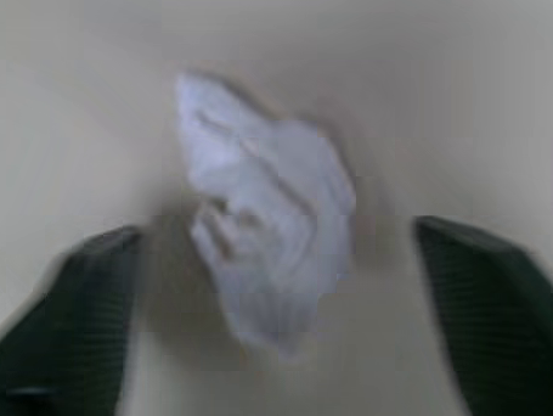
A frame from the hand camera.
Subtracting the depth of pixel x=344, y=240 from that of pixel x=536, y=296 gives -37 millimeters.
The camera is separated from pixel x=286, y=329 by 102 millimeters.
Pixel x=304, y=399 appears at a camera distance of 100 millimeters.
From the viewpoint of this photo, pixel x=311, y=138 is 116 millimeters away.
